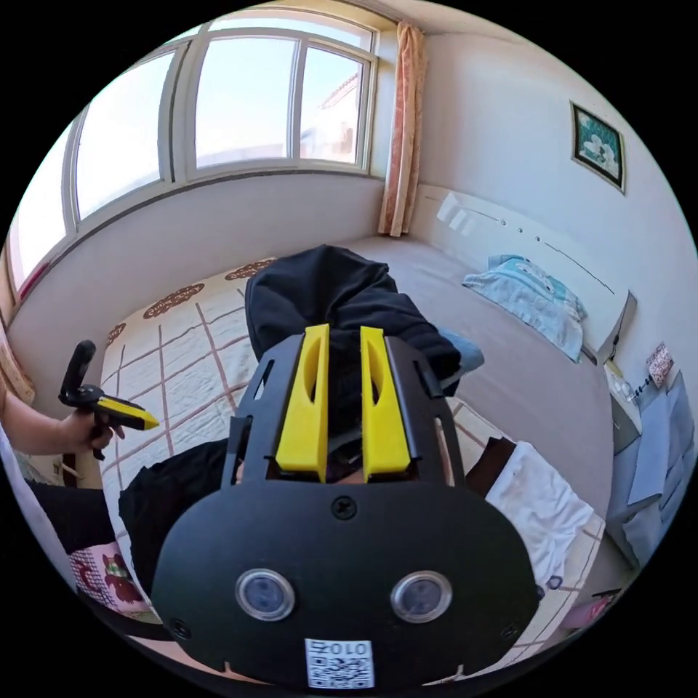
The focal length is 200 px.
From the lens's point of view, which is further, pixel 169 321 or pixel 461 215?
pixel 461 215

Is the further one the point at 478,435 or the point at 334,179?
the point at 334,179

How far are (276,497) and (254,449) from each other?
2.2 centimetres

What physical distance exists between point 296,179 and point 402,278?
85.5 cm

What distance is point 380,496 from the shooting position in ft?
0.154

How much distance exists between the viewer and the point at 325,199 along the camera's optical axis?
108.1 cm

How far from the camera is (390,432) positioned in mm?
68

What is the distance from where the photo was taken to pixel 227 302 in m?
0.702

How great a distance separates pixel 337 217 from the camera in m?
1.213

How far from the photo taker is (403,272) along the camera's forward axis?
1025 mm

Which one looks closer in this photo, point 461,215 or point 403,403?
point 403,403

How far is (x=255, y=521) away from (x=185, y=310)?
0.932m

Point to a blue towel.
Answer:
(530,291)

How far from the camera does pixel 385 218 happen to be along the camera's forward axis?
1.401 m

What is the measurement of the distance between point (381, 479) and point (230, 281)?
103.4cm

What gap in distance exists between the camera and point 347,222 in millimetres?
1285

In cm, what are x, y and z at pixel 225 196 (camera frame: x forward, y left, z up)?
(72.2, 62.2, 79.9)

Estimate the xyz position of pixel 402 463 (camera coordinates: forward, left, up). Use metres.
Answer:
(0.060, -0.017, -0.035)
